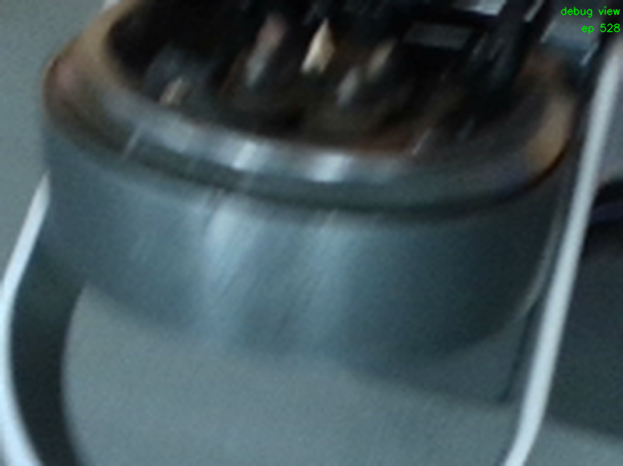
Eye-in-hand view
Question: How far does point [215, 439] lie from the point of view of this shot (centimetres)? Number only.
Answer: 48.1

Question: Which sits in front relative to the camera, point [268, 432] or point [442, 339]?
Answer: point [442, 339]

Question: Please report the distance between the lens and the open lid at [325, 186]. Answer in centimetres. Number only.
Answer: 17.8

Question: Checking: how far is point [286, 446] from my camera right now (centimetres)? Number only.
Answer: 47.4

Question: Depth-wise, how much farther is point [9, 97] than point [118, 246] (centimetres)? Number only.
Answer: 40.7

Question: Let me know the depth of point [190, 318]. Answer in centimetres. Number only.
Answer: 19.0

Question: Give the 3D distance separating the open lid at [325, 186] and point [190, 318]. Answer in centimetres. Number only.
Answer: 3.5

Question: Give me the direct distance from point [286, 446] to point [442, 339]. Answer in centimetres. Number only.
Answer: 28.9

